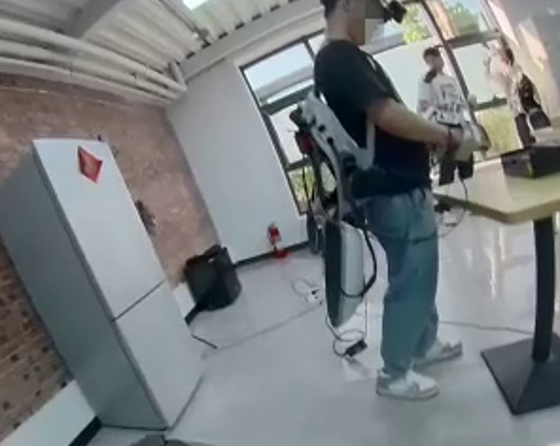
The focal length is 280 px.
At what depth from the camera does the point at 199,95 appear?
3.675 m

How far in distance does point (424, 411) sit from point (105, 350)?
1381mm

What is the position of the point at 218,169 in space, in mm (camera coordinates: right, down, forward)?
(-771, -725, 3805)

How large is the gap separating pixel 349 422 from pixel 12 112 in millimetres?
2543

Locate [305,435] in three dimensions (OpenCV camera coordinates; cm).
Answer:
(16.0, 81.4, 97.1)

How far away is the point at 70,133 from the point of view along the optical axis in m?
1.827

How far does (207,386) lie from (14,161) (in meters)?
1.828

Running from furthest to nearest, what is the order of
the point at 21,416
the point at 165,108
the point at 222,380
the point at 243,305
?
the point at 165,108 > the point at 243,305 > the point at 222,380 > the point at 21,416

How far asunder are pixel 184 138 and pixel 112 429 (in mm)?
3521

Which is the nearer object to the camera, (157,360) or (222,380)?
(157,360)

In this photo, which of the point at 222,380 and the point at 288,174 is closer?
the point at 222,380

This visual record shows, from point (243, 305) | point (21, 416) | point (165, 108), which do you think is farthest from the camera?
point (165, 108)

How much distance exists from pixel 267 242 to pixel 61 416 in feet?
10.435

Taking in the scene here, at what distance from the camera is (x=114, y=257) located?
3.635ft

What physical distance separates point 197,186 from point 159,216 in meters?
1.237

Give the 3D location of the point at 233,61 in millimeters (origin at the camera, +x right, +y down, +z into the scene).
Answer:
(-464, -2080, 3630)

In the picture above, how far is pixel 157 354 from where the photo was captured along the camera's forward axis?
3.881ft

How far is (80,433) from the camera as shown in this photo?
101.9 cm

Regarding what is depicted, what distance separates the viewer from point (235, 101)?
12.126 ft

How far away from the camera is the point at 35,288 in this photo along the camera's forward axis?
1018 mm

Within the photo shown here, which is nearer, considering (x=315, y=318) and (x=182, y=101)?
(x=315, y=318)

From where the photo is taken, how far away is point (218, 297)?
2676mm

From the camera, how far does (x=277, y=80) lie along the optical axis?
12.501 feet
